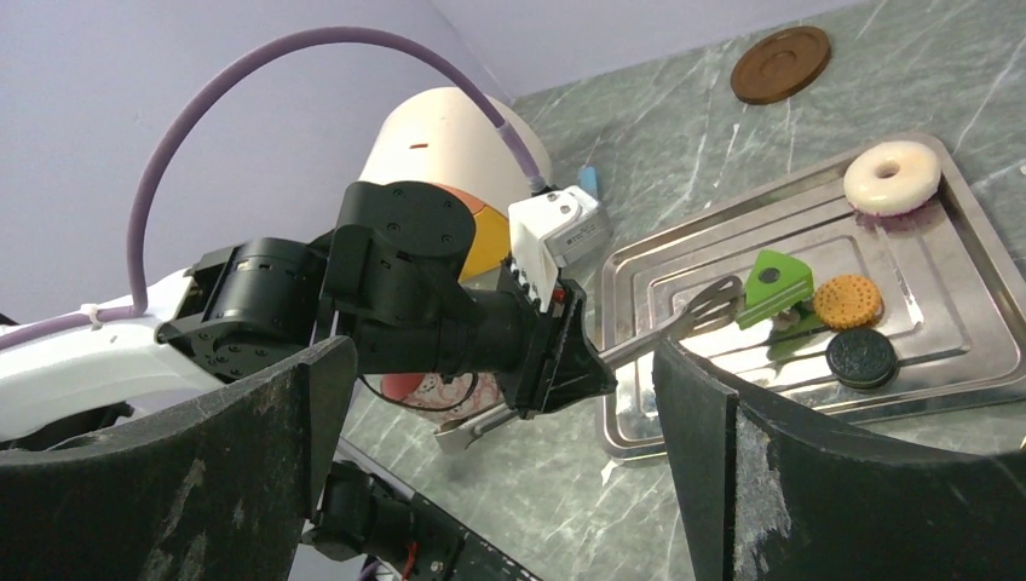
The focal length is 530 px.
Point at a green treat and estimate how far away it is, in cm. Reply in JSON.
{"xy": [778, 287], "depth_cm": 42.1}
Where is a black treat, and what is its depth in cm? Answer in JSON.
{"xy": [860, 350], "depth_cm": 40.1}
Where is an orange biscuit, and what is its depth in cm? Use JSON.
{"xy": [846, 299], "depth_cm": 42.9}
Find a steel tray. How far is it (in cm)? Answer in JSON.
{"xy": [931, 254], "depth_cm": 41.7}
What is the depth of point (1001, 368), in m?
0.354
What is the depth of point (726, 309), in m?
0.441
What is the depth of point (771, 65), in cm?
62.4
